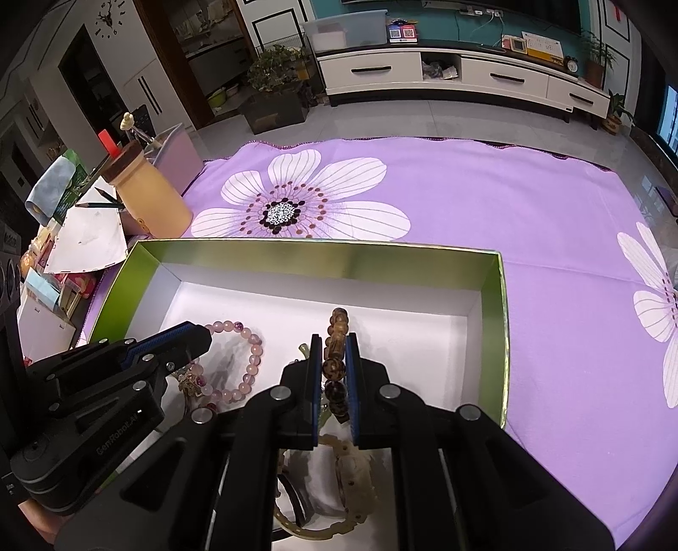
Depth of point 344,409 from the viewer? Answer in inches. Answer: About 4.7 in from the camera.
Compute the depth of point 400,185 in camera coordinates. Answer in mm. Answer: 253 mm or so.
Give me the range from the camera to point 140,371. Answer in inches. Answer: Somewhere near 3.5 in.
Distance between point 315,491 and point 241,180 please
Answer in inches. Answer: roughly 13.9 in
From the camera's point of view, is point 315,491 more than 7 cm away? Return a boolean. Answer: True
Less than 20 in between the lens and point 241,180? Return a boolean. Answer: True
